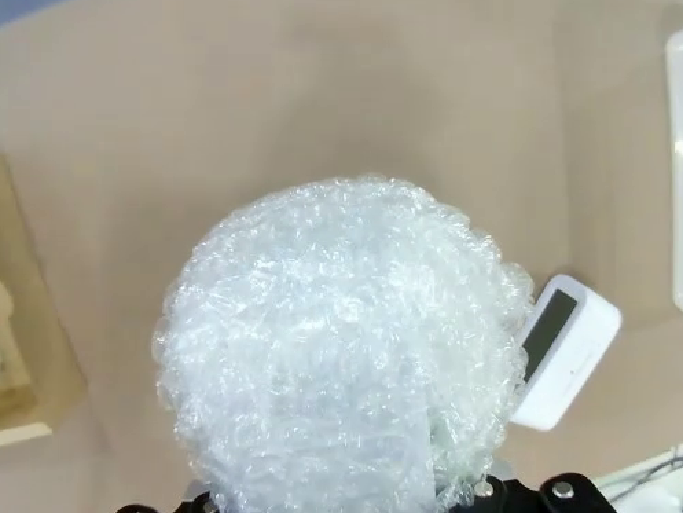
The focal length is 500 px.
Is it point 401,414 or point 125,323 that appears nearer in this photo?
point 401,414

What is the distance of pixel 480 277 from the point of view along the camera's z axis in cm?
10.5

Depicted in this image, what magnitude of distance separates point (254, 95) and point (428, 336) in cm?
34.5

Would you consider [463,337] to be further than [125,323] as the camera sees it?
No

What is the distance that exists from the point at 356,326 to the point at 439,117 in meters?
0.35

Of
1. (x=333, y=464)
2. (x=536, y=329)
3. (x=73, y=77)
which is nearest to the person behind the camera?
(x=333, y=464)

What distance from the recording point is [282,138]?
0.40 meters

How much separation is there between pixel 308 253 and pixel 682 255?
48.6 centimetres

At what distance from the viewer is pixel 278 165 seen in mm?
410

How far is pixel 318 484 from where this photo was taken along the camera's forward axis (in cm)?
9.0

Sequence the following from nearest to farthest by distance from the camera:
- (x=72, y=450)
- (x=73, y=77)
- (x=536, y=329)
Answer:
(x=73, y=77), (x=536, y=329), (x=72, y=450)

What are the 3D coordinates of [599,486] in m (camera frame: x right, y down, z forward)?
(0.432, 0.374, 0.691)

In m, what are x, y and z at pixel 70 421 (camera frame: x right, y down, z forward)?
(-0.287, 0.170, 0.454)

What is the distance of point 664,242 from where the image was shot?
44.9cm

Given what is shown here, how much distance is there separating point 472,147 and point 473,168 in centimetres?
1.8

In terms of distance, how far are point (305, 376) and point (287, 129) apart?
33.9 cm

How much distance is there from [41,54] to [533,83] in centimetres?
43.9

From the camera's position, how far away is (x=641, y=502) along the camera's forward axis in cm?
67.0

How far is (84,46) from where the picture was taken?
37.0 cm

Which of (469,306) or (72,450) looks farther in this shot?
(72,450)

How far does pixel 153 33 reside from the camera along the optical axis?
1.226ft

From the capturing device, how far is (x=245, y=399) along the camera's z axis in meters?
0.09

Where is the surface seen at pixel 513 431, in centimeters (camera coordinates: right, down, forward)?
(18.5, 18.4, 49.0)
